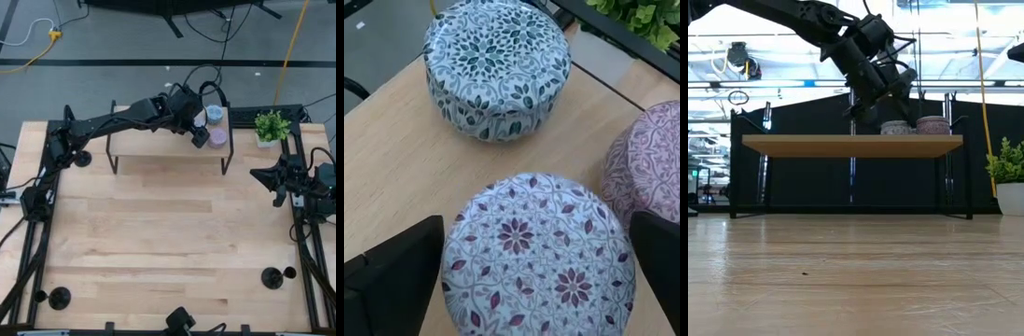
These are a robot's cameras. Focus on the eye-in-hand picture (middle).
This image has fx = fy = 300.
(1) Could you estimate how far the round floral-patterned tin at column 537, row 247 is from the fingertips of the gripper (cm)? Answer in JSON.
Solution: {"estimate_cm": 1.5}
